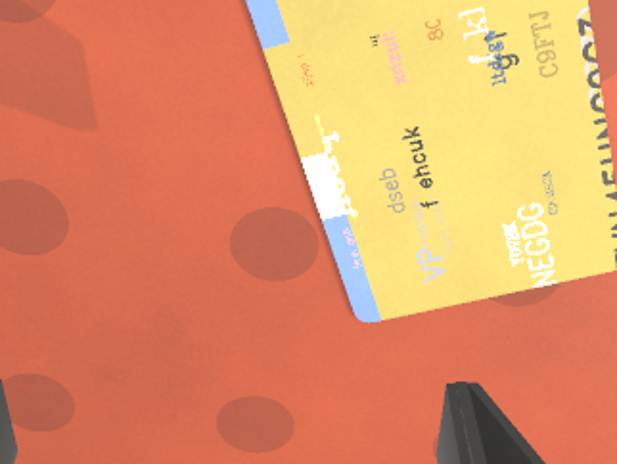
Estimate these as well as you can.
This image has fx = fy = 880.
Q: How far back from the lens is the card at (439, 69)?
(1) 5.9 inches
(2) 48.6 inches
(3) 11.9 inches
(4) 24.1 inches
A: (1) 5.9 inches
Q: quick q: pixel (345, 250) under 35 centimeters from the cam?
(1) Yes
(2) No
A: (1) Yes
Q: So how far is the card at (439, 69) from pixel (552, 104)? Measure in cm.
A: 2.1 centimeters
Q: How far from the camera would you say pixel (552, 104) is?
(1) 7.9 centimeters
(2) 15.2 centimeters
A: (2) 15.2 centimeters
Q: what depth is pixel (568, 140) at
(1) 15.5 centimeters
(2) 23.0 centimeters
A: (1) 15.5 centimeters
